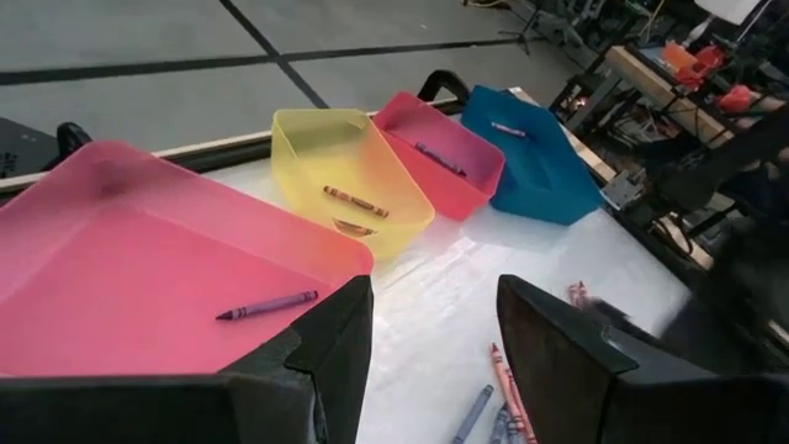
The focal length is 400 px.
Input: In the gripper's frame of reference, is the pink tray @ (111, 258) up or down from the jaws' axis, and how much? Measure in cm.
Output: down by 8.7
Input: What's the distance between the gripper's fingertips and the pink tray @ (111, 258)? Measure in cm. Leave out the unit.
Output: 34.4
